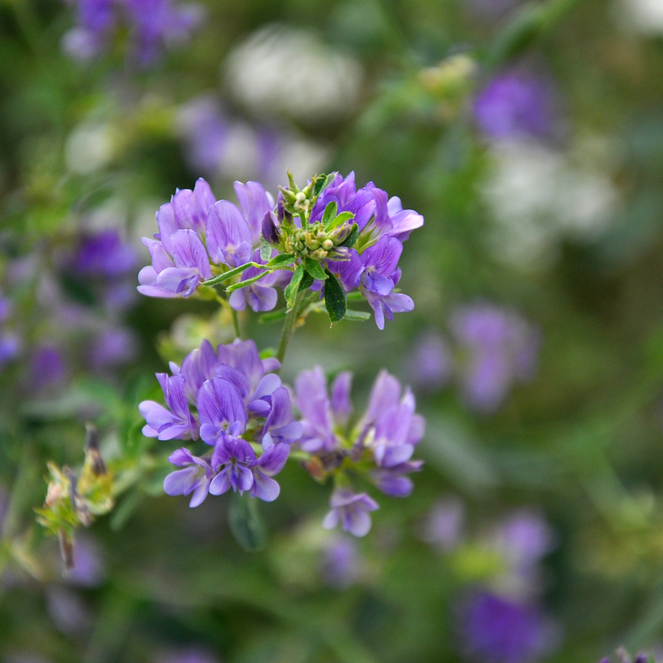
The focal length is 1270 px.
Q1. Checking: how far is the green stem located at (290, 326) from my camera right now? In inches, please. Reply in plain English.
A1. In this image, the depth of the green stem located at (290, 326) is roughly 7.2 inches.

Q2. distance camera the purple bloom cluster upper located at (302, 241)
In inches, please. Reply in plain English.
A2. The camera is separated from the purple bloom cluster upper located at (302, 241) by 6.9 inches.

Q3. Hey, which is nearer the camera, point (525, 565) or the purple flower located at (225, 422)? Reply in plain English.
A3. Of the purple flower located at (225, 422) and point (525, 565), the one nearer the lens is the purple flower located at (225, 422).

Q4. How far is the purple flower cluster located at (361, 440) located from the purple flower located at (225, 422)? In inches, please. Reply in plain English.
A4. A straight line from the purple flower cluster located at (361, 440) to the purple flower located at (225, 422) would be 1.0 inches long.

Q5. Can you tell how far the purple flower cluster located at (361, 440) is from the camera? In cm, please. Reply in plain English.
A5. The purple flower cluster located at (361, 440) has a depth from the camera of 19.9 centimeters.

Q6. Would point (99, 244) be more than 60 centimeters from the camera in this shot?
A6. No.

